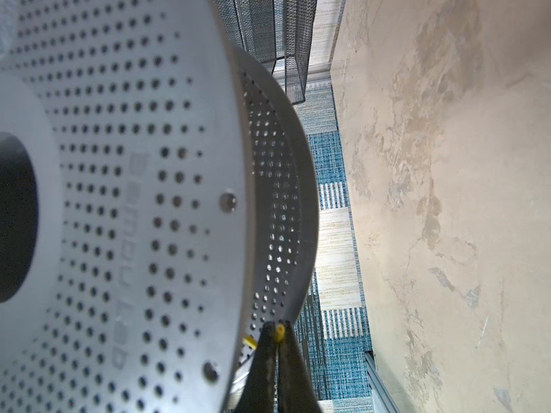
Prompt: Range to the point at (88, 229)?
Response: 3.1 inches

Prompt: How much distance separates the camera from the point at (52, 159)?
Response: 3.3 inches

Prompt: Which one is farther, camera-wise: the point at (545, 383) or the point at (184, 127)?
Response: the point at (545, 383)

Prompt: Compute the depth of the point at (233, 20) in camera coordinates.
Response: 19.4 inches

Prompt: If I'm looking through this camera, how far away is the point at (367, 281)?
Response: 20.2 inches

